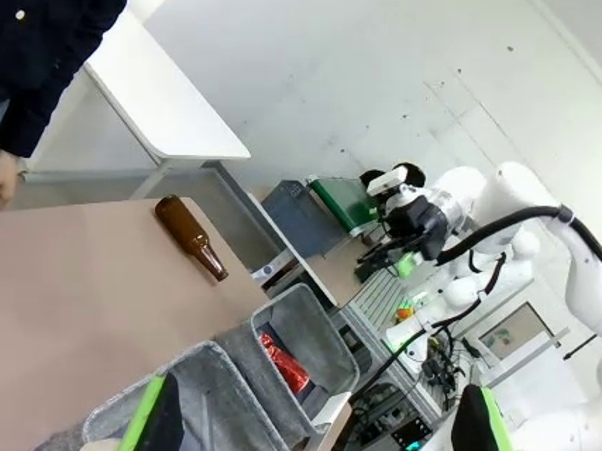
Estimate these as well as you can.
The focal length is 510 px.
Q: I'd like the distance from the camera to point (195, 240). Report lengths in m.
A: about 0.952 metres
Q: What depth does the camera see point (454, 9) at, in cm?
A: about 314.4 centimetres
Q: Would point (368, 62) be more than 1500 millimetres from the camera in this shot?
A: yes
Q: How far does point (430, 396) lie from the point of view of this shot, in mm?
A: about 1923 millimetres
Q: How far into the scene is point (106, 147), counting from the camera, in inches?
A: about 95.4 inches
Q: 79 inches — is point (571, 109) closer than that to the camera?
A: no
